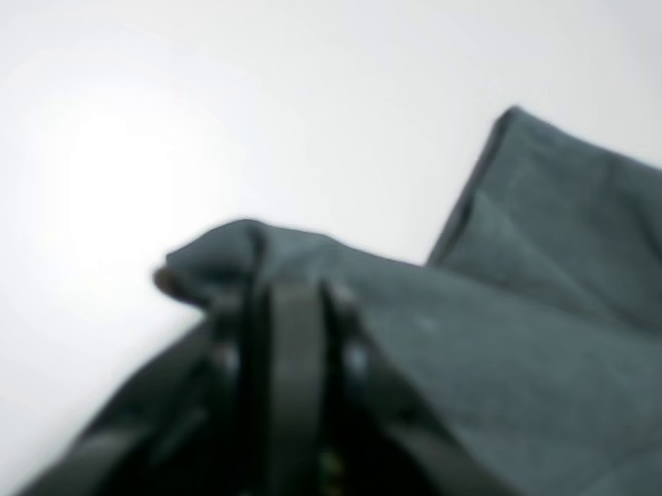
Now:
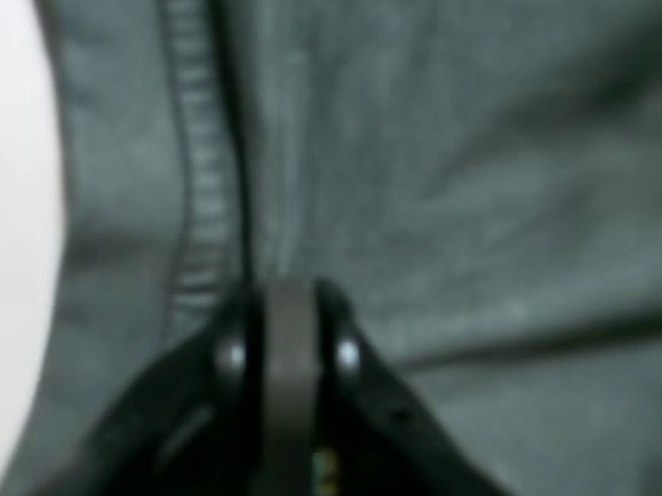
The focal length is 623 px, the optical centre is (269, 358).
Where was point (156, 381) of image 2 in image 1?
on the gripper
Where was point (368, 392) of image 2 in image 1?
on the gripper
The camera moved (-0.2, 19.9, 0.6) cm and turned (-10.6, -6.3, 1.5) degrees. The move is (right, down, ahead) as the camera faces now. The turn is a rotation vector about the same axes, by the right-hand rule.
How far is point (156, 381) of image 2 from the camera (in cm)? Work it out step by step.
In image 1: it moves with the camera, so can't triangulate
Depth ≈ 9.6 cm
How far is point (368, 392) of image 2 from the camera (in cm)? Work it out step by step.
In image 1: it moves with the camera, so can't triangulate
Depth ≈ 9.5 cm
